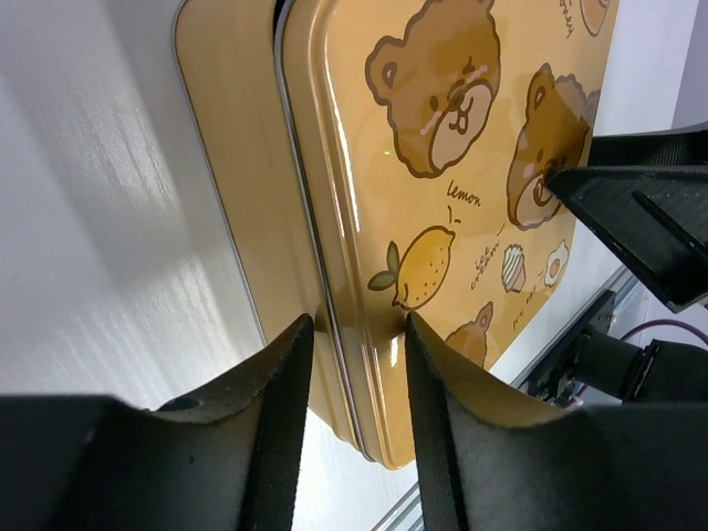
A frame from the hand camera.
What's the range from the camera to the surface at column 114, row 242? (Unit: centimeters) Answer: 14.4cm
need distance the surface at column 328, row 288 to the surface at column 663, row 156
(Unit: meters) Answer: 0.217m
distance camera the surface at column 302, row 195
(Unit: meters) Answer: 0.122m
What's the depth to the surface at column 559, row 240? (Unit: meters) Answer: 0.238m
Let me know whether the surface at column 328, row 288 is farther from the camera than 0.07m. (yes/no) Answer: yes
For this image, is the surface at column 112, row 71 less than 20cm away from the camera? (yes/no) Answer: yes
